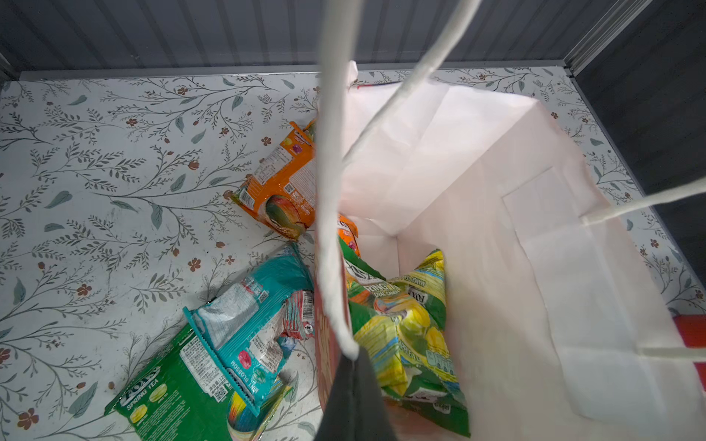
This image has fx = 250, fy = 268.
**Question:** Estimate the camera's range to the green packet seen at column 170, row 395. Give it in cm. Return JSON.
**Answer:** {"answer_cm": 26.8}

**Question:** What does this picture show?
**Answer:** An open white paper bag with rope handles holds a green and yellow packet, with more colourful packets lying beside it on a white surface with a leafy floral pattern.

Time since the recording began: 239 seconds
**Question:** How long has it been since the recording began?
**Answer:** 239 seconds

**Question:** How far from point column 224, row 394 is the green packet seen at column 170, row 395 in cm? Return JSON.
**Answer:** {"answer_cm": 5.6}

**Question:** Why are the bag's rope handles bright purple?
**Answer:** They aren't purple; they're white.

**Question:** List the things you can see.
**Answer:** Paper bag, rope handles, several packets, floral-patterned surface, dark grey panels

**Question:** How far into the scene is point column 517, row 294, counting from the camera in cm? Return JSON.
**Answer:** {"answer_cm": 18.3}

